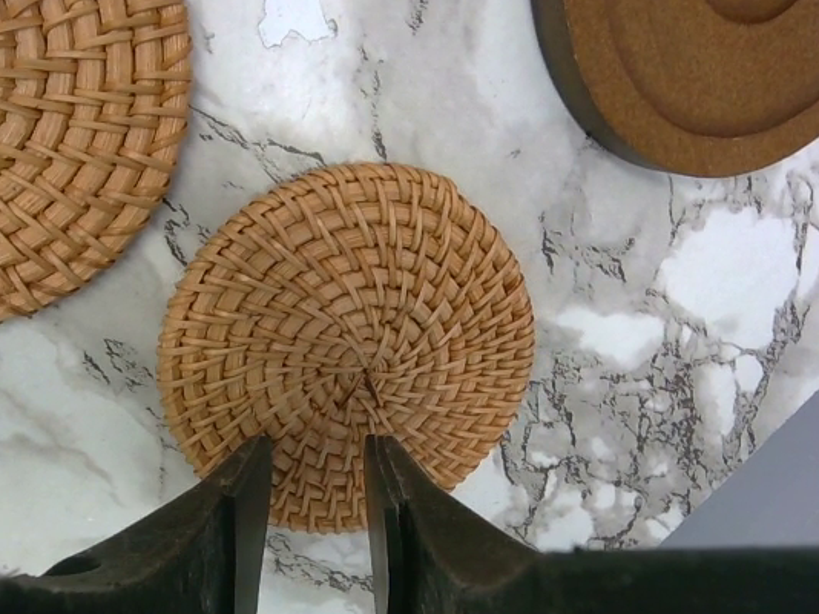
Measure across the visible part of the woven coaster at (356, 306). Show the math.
Actual size ≈ 9.2 cm
Edges: (174, 433), (515, 263)
Apparent size = √((515 − 174)² + (433 − 263)²) = 381 px
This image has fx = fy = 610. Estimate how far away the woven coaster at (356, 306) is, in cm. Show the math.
Depth = focal length × actual size / apparent size = 610 × 9.2 / 381 = 14.7 cm
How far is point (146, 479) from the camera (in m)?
0.154
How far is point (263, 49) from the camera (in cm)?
12.2
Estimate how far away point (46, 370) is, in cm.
13.6
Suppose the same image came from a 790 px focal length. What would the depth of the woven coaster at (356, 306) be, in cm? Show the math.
Depth = focal length × actual size / apparent size = 790 × 9.2 / 381 = 19.1 cm
